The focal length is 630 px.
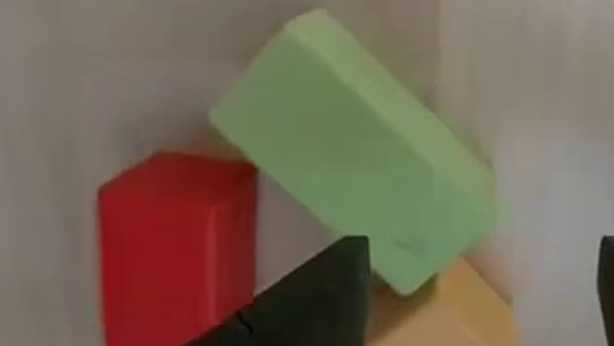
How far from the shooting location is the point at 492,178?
0.498ft

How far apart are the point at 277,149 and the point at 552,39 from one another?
69 mm

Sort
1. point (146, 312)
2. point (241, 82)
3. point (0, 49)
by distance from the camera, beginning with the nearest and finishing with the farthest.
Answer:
point (241, 82) < point (146, 312) < point (0, 49)

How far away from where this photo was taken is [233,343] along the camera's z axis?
7.1 cm

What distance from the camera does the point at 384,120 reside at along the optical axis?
129 mm

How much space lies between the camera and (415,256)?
0.14m

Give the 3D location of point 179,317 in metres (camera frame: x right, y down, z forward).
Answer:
(-0.029, 0.034, 0.158)

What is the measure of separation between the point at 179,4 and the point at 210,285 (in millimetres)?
69

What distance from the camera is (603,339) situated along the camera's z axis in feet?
0.54

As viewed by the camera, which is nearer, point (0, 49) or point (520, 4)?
point (520, 4)

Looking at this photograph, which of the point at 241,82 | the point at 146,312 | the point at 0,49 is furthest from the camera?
the point at 0,49

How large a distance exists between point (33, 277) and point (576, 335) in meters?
0.16

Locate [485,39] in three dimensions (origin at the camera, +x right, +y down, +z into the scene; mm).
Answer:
(43, -32, 145)

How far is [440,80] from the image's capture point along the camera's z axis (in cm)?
15.1

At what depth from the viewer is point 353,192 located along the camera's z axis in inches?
5.35

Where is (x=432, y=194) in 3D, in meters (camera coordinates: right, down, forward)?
(0.027, 0.005, 0.132)

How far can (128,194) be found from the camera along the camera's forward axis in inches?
6.04

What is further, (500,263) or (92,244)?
(92,244)

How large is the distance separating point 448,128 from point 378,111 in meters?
0.03

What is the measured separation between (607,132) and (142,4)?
120 mm

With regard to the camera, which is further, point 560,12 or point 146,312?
point 146,312

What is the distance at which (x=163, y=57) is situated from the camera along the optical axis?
168 mm

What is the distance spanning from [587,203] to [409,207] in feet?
0.17
